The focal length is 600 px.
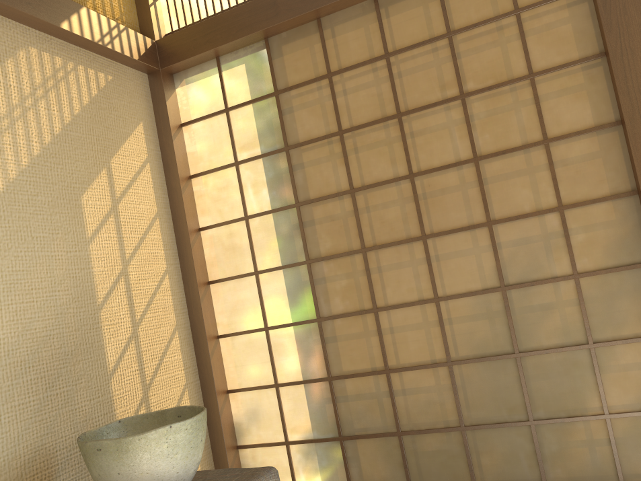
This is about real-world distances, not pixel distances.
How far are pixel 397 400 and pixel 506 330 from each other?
518mm

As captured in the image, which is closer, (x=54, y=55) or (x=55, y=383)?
(x=55, y=383)

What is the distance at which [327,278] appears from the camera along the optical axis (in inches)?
98.9

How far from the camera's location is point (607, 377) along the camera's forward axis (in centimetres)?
210

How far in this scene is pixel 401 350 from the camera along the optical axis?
2385 millimetres

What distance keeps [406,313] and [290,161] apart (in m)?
0.81

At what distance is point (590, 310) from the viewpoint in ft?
6.96

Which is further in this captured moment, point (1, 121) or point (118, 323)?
point (118, 323)

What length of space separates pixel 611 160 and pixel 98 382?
1972mm

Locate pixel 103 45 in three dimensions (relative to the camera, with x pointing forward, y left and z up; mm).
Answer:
(2410, 874, 787)

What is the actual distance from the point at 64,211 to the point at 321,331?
3.63ft

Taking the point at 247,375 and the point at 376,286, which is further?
the point at 247,375

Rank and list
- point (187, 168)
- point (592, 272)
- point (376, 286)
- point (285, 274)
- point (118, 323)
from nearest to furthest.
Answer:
point (592, 272), point (118, 323), point (376, 286), point (285, 274), point (187, 168)

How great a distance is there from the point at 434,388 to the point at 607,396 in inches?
24.2

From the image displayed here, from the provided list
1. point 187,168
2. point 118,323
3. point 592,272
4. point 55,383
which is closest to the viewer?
point 55,383

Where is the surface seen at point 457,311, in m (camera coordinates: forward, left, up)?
(2.30, -0.53, -0.28)

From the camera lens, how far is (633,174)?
2072 millimetres

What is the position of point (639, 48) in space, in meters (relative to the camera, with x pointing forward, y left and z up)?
(1.98, -1.06, 0.64)

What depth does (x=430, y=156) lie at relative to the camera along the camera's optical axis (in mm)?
2346

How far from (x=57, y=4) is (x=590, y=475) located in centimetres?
259

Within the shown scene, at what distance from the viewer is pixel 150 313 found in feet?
8.00

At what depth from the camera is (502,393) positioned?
7.34 feet

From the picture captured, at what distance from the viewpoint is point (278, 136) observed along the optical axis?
8.54 ft
